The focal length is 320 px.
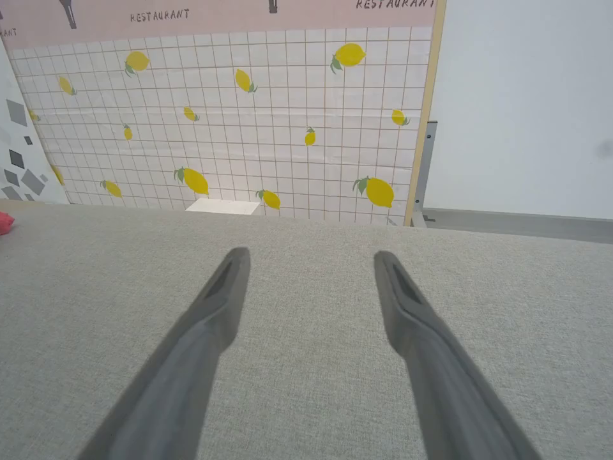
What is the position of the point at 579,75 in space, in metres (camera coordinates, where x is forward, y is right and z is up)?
(0.834, 0.739, 0.419)

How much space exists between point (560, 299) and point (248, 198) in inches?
33.65

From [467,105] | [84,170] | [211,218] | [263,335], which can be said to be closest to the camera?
[263,335]

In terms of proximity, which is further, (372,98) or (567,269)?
(372,98)

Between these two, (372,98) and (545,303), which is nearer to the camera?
(545,303)

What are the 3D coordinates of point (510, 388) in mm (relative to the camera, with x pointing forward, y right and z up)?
(223, 145, -113)

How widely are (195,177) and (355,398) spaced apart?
94.3 cm

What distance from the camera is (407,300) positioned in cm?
8.6

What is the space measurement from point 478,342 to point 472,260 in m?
0.130

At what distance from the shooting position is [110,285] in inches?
12.75

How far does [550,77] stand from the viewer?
85.1cm

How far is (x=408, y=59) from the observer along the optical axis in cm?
74.5

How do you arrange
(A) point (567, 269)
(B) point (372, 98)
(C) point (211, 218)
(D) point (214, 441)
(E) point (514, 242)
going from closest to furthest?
1. (D) point (214, 441)
2. (A) point (567, 269)
3. (E) point (514, 242)
4. (C) point (211, 218)
5. (B) point (372, 98)

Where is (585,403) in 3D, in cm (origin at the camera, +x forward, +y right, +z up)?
(21.4, 19.4, -12.1)

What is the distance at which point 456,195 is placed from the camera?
3.511 feet

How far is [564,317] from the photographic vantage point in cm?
28.3

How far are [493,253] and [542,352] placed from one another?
0.484 feet

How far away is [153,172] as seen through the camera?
1048 millimetres

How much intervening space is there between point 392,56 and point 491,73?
0.339 metres

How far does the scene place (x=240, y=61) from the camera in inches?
32.17

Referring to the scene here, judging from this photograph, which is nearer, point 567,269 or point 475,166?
point 567,269

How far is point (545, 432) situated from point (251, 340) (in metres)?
0.211

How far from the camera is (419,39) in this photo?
722mm
